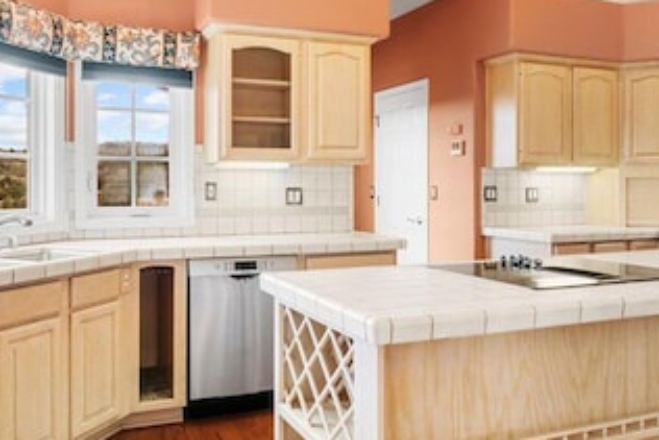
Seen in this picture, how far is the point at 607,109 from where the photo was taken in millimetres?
4659

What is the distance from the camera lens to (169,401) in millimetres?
3017

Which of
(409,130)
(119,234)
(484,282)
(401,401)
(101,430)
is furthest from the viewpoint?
(409,130)

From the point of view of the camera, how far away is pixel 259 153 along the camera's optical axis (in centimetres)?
342

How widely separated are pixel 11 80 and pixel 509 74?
3.22 metres

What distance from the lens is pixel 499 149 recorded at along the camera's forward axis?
4.46 meters

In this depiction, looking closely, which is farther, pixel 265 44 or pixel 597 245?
pixel 597 245

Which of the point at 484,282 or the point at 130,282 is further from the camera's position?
the point at 130,282

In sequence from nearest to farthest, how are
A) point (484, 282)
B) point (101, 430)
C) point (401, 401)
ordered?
1. point (401, 401)
2. point (484, 282)
3. point (101, 430)

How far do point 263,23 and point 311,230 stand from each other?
1.31 m

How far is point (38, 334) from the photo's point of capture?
2301mm

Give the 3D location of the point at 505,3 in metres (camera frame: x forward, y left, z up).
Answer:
(4.22, -1.18, 1.49)

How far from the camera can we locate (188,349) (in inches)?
119

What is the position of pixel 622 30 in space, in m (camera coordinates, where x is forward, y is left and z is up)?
(4.63, -2.12, 1.41)

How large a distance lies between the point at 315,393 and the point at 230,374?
1.38 meters

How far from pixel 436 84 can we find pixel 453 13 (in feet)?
1.84

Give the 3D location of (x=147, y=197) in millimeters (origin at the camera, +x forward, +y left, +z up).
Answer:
(3527, 1102, 140)

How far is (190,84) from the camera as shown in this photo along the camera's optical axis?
353cm

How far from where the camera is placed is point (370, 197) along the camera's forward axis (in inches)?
198

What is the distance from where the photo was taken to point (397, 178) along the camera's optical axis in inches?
216

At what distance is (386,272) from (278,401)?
582 mm

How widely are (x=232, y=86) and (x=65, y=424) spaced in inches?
76.8

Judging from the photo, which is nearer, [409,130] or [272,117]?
[272,117]
